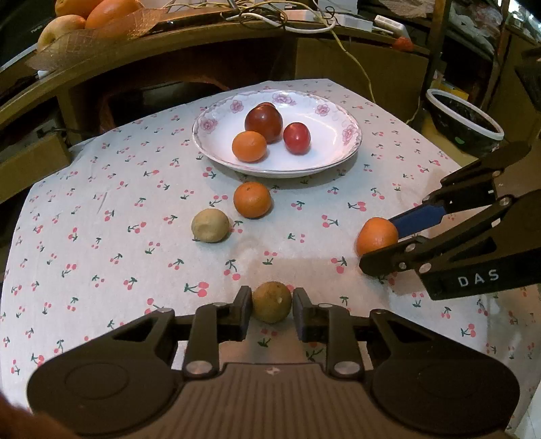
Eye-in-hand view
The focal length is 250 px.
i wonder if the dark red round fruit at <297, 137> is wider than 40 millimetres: Nope.
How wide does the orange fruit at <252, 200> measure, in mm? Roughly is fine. 30 millimetres
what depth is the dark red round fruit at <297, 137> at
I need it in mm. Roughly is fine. It's about 243 millimetres away.
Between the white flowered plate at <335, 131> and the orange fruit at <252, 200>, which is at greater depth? The white flowered plate sits farther back.
